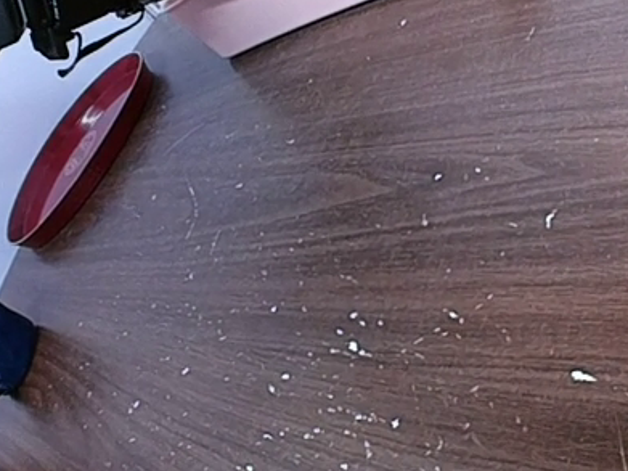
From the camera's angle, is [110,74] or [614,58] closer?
[614,58]

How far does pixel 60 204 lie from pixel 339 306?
16.95 inches

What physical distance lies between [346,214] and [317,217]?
2.1 cm

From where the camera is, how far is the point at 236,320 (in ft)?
0.994

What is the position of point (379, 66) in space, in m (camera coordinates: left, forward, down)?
(-0.041, 0.342, -0.110)

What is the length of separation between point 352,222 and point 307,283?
3.9cm

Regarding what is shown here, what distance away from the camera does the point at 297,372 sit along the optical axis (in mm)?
255

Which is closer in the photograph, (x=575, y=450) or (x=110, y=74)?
(x=575, y=450)

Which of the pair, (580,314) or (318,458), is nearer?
(580,314)

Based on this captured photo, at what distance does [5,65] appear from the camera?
734 millimetres

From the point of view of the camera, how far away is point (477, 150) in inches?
9.88

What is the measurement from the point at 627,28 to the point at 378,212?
160mm

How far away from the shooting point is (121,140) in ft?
1.915

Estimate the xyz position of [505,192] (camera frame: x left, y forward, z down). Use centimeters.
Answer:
(-8.4, 22.9, -1.9)

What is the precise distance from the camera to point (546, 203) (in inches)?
8.32

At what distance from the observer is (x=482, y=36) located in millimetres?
293

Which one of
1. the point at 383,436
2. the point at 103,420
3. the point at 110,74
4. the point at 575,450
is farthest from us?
the point at 110,74

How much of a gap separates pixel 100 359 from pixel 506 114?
329mm

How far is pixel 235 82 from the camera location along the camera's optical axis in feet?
1.551

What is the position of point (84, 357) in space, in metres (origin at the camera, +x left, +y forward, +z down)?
(0.186, 0.406, 0.096)

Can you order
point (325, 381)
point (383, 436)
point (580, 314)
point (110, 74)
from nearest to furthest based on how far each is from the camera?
point (580, 314) → point (383, 436) → point (325, 381) → point (110, 74)

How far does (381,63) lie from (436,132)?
9.1 centimetres

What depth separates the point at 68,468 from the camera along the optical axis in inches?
13.73
